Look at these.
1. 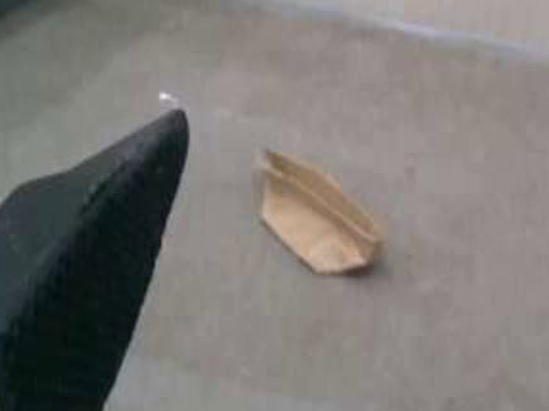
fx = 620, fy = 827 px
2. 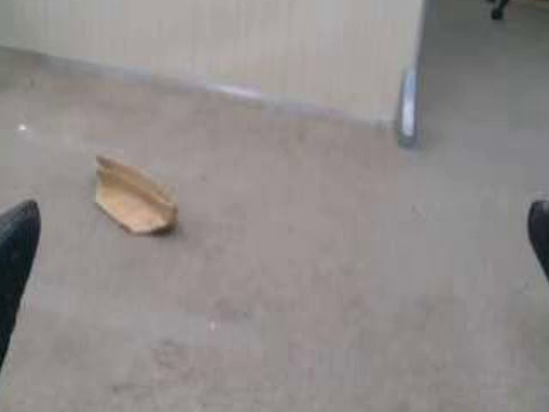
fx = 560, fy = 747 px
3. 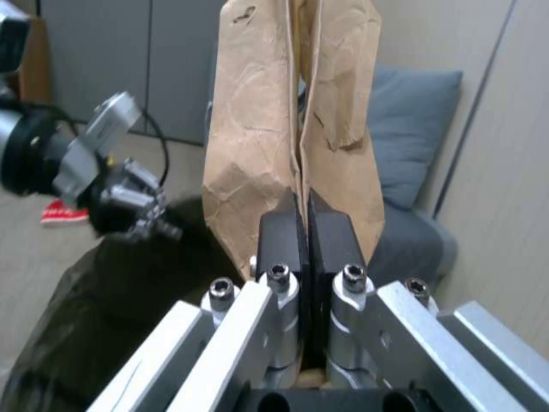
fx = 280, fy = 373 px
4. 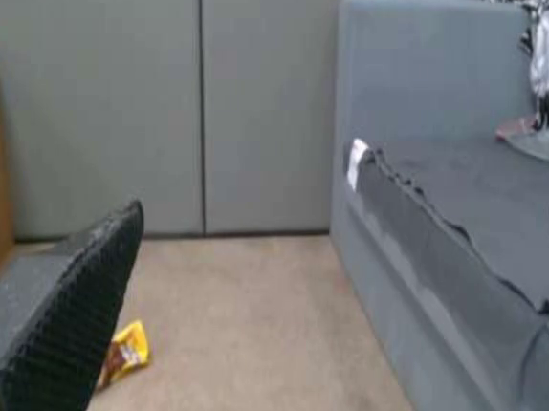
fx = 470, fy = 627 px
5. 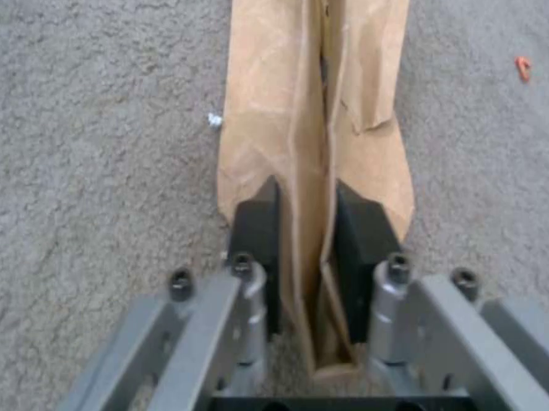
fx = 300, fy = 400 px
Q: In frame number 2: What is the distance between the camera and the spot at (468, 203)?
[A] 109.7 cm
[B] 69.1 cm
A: [A]
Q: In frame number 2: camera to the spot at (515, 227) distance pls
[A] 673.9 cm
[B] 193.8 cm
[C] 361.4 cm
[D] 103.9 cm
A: [D]
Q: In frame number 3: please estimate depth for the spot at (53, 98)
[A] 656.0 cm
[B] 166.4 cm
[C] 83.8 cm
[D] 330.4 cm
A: [B]
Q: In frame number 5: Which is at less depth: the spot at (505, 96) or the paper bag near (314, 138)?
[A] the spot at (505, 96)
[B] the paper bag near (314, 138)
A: [B]
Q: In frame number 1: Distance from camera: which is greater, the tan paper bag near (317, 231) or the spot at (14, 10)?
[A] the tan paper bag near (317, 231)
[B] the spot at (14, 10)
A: [B]
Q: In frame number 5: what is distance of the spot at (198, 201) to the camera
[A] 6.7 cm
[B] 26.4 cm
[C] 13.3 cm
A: [C]
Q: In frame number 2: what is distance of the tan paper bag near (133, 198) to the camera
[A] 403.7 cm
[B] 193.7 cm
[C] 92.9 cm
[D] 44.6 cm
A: [C]
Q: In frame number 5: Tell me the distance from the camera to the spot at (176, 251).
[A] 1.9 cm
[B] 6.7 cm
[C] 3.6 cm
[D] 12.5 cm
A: [D]
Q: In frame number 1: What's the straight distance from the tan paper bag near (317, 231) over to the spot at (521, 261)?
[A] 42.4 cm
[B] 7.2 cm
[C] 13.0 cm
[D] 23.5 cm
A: [D]
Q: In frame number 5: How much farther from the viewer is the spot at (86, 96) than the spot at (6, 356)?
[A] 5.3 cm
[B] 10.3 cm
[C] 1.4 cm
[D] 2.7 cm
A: [D]
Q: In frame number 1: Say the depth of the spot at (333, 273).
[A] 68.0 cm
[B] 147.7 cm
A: [A]
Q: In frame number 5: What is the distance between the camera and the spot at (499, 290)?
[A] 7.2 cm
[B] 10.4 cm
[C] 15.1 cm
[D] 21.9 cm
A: [C]
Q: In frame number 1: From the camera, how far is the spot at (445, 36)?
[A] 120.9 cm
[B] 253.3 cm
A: [A]
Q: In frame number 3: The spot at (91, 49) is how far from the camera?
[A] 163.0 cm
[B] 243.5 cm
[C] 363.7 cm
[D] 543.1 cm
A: [A]
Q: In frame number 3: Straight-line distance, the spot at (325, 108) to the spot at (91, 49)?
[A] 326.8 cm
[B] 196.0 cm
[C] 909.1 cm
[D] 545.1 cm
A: [B]
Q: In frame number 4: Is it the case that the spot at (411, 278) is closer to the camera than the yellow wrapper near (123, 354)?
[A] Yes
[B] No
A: [A]
